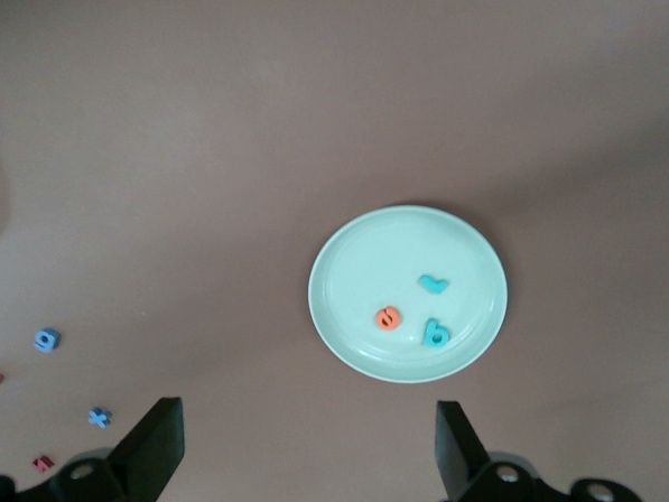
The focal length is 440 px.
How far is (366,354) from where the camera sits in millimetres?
485

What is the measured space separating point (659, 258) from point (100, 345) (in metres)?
0.634

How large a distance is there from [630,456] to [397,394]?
28.1cm

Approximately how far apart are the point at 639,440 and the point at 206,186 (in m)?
0.560

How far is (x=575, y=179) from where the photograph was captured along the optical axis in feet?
1.292

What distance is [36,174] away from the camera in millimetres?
473

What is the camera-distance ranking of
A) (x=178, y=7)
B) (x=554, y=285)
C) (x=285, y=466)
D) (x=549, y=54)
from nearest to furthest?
1. (x=549, y=54)
2. (x=178, y=7)
3. (x=554, y=285)
4. (x=285, y=466)

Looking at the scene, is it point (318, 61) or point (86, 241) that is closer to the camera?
point (318, 61)

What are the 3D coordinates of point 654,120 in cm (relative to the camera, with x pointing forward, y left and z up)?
(36.7, -27.7, 11.3)

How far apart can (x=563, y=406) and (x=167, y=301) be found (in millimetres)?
470

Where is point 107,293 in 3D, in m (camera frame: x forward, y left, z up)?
(0.516, 0.270, -0.050)

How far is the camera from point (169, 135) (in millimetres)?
435

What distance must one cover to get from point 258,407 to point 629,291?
43.9cm

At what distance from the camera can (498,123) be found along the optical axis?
0.386m

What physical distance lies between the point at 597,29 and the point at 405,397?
412mm

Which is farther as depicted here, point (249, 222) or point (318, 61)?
point (249, 222)

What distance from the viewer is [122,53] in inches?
16.22

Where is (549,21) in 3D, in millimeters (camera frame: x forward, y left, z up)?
(352, -178, 189)

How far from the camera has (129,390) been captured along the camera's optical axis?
0.568 m

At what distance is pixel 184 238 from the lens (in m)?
0.474

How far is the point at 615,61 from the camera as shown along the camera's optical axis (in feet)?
1.166

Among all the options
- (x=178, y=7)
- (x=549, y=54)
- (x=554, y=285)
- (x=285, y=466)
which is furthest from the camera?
(x=285, y=466)
